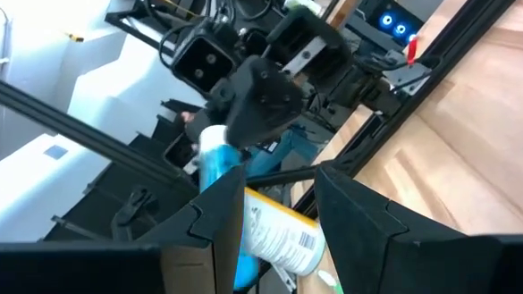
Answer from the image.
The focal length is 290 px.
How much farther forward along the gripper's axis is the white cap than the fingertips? Approximately 7.1 centimeters.
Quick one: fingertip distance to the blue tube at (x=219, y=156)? Distance is 6.3 centimeters.
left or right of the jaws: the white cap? Left, as far as I can tell.
